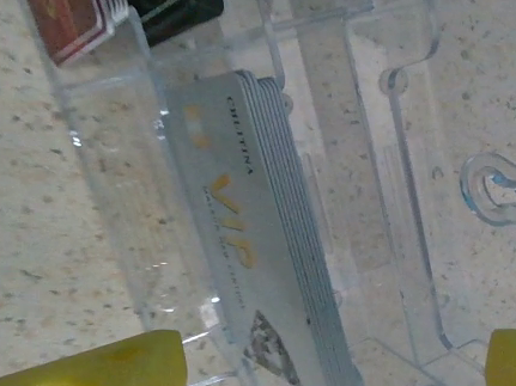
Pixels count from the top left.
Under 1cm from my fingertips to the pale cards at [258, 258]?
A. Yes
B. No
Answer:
B
